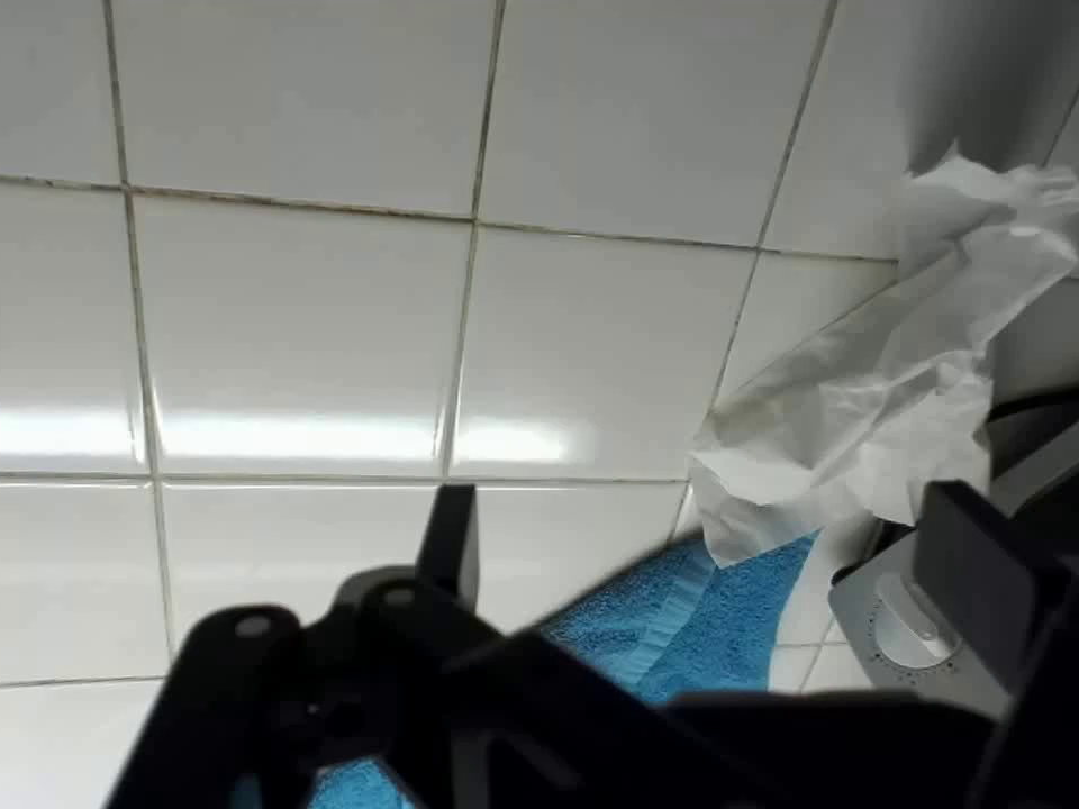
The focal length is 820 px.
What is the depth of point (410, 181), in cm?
27.8
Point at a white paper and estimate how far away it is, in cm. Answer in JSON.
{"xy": [852, 423], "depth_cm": 32.0}
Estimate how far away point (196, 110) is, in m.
0.25
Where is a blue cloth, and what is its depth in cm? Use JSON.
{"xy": [668, 627], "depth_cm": 39.7}
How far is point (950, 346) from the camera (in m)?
0.34
